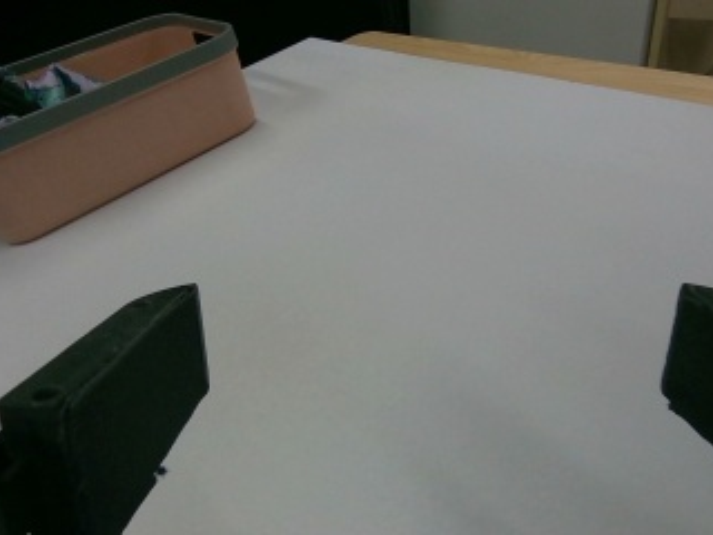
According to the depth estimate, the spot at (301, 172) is 15.5 inches from the camera.
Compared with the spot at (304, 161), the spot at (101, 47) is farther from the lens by 5.0 inches.
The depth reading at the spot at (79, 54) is 20.6 inches.
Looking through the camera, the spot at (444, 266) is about 10.6 inches away.
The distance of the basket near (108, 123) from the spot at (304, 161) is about 6.2 inches.
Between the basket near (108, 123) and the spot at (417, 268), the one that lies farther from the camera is the basket near (108, 123).
